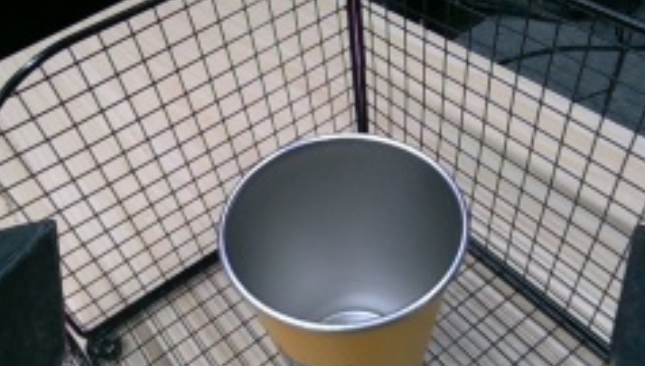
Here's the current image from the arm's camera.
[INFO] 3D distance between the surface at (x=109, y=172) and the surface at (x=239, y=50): 15.7 centimeters
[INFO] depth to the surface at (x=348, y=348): 19.0 centimeters
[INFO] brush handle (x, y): not in the image
